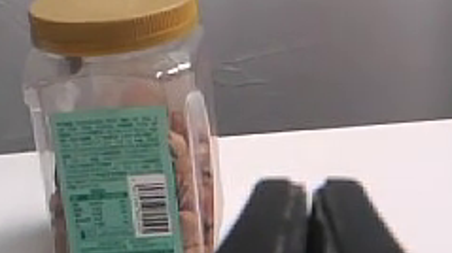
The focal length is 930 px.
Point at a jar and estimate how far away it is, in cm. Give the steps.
Pixel: (118, 89)
Endpoints: (35, 139), (211, 121)
Size in the image = sqrt((211 - 35)**2 + (139 - 121)**2) = 177 px
Real size ~ 10.4 cm
Distance from the camera = focal length * real size / size in the image = 930 * 10.4 / 177 = 54.6 cm
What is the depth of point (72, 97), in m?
0.517
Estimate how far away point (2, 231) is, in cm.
61.4
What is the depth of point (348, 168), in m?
0.674
